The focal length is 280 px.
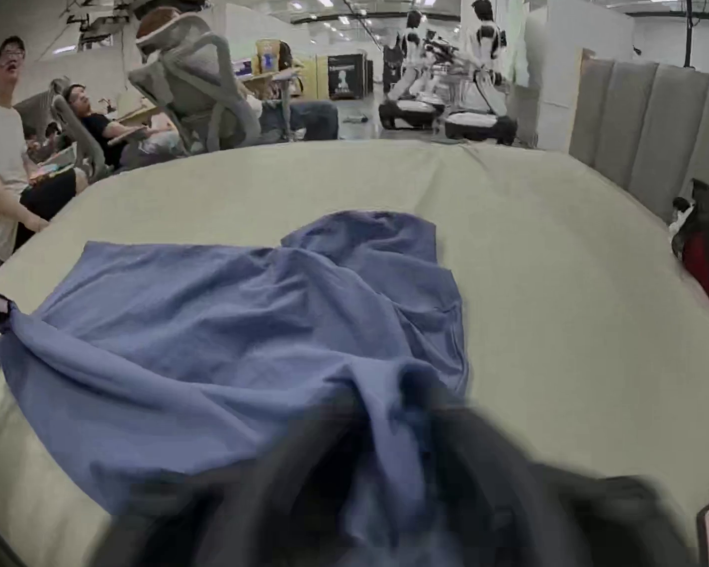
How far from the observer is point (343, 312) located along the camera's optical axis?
0.770ft

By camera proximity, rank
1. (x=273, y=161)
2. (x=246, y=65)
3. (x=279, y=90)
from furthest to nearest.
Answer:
(x=246, y=65)
(x=279, y=90)
(x=273, y=161)

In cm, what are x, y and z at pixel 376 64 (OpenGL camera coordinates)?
(32.0, 509.4, -531.3)

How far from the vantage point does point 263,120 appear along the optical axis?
1.08 m

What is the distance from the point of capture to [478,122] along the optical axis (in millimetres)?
2149

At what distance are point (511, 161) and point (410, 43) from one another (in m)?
3.01

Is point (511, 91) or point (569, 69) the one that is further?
point (511, 91)

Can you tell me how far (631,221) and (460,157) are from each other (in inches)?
16.86

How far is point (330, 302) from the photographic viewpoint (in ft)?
0.81

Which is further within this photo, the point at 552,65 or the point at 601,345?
the point at 552,65

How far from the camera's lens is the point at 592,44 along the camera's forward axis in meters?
1.27

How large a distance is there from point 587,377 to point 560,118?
9.768ft

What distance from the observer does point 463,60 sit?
1856mm

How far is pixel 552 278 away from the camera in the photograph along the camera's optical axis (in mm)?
264

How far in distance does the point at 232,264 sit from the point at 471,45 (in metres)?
2.80

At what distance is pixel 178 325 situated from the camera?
9.63 inches

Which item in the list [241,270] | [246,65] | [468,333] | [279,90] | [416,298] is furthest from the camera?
[246,65]

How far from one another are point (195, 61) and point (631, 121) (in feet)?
4.38

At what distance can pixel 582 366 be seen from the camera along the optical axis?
0.586 feet

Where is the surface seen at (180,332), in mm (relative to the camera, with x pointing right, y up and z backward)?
(-161, -47, -232)

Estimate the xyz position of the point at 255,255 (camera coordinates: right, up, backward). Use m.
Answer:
(-0.112, 0.030, -0.310)

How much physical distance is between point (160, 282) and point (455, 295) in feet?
1.12

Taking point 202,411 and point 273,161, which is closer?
point 202,411
